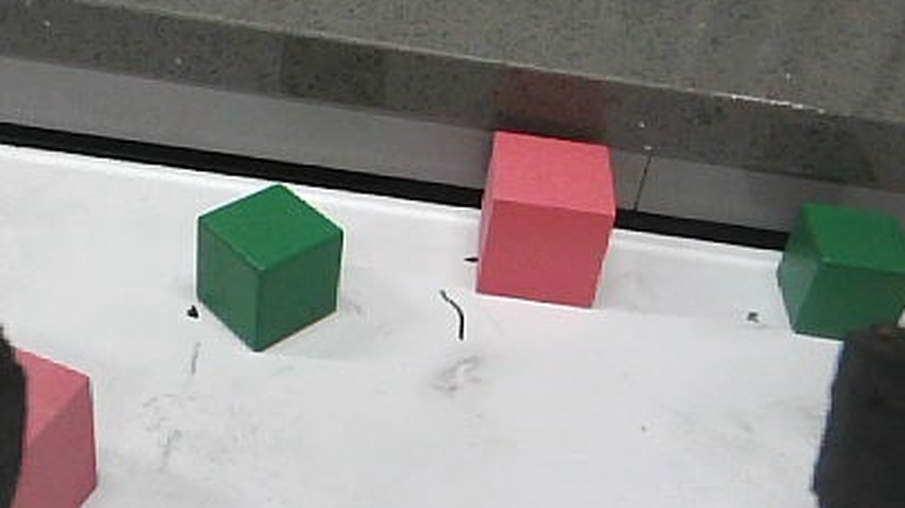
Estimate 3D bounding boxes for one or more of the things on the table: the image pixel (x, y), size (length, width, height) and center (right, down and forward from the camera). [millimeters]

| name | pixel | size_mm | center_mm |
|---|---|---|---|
| green block | [268, 264] | [48, 47, 49] | [-84, 9, 501] |

